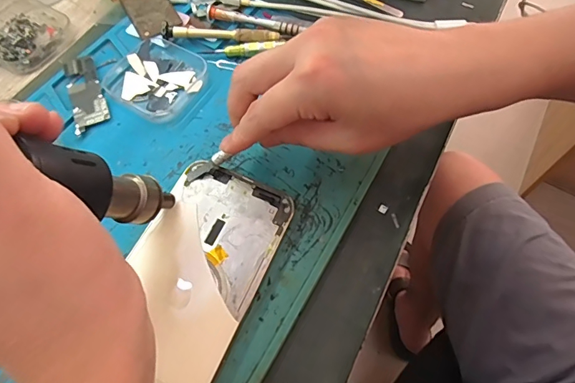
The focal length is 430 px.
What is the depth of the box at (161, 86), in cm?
32.6
